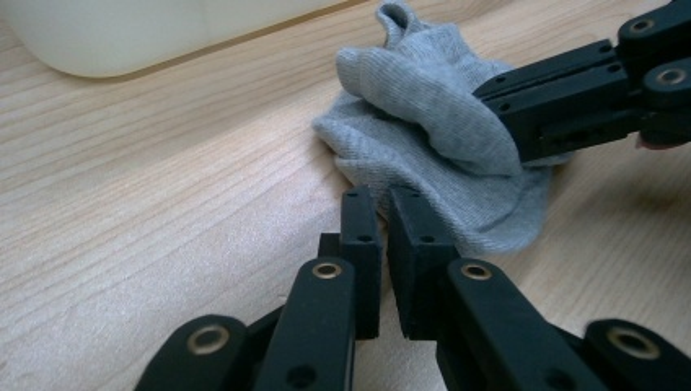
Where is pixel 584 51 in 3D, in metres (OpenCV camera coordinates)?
(0.069, -0.042, 0.101)

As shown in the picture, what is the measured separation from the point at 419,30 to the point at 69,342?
0.464 feet

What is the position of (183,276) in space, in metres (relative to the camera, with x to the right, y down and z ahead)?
(-0.046, 0.023, 0.100)

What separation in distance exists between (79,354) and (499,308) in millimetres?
98

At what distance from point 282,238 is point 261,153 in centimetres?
3.4

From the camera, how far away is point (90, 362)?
0.282 ft

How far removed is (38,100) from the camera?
0.407 ft

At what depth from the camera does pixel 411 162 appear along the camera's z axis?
0.343 feet

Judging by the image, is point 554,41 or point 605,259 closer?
point 605,259

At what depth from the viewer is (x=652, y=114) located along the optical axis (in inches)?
3.48

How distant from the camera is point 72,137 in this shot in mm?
118

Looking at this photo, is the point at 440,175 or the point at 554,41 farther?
the point at 554,41

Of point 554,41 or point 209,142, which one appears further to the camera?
point 554,41

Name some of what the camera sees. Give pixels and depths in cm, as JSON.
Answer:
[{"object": "grey sock", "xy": [432, 129], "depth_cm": 10.0}]

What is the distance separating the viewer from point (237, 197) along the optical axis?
11.6cm

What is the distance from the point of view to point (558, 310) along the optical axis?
0.11 metres

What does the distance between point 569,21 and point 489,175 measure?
0.17 meters

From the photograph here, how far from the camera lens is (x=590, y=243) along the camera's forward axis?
0.414 ft
